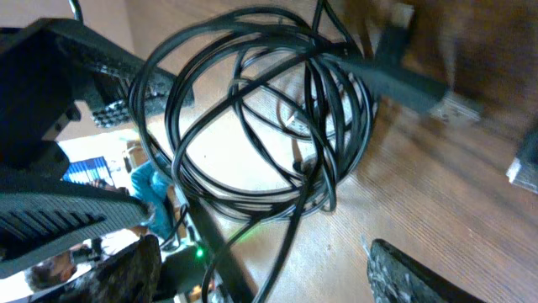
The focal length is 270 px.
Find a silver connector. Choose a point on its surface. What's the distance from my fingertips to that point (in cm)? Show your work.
Where the fingertips would meet: at (266, 251), depth ≈ 9.5 cm
Silver connector: at (458, 110), depth ≈ 10.2 cm
Ahead = object depth - fingertip depth = 10.2 - 9.5 = 0.7 cm
Right of the fingertips ≈ 7.2 cm
Down from the fingertips ≈ -5.0 cm
Distance = √(ahead² + right² + down²) = √(0.7² + 7.2² + (-5.0)²) = 8.8 cm
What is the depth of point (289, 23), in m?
0.17
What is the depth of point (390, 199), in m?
0.14
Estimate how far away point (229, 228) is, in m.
0.39
